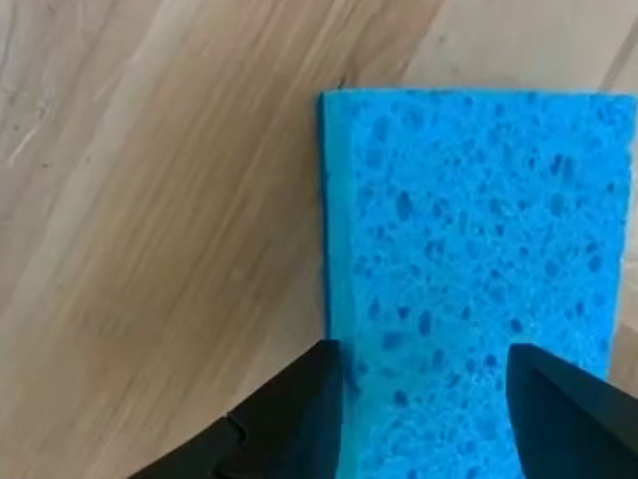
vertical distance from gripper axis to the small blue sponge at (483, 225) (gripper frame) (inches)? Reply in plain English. 1.1 inches up relative to the gripper axis.
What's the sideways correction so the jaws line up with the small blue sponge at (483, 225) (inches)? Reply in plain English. Probably 0.3 inches right.
